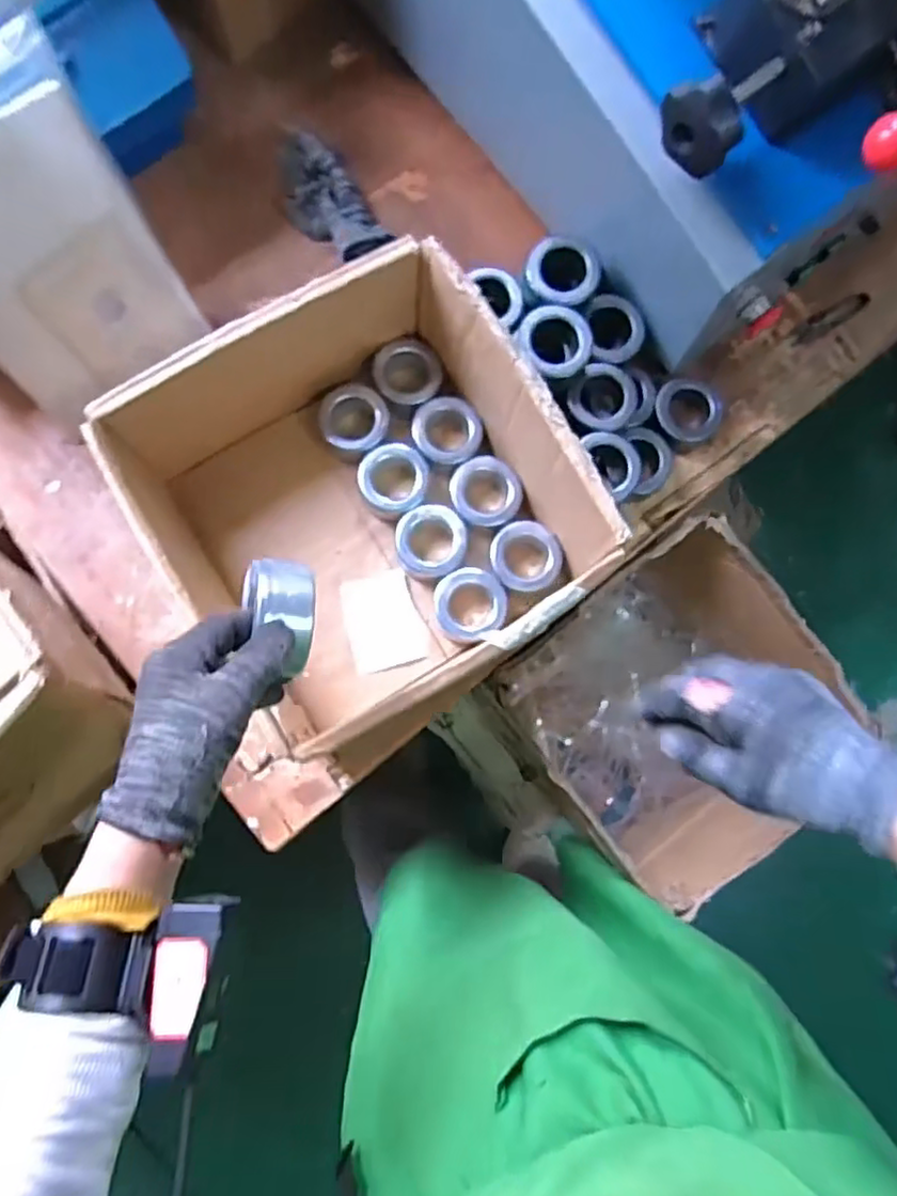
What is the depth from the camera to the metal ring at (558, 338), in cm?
63.7
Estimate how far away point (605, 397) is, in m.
0.66
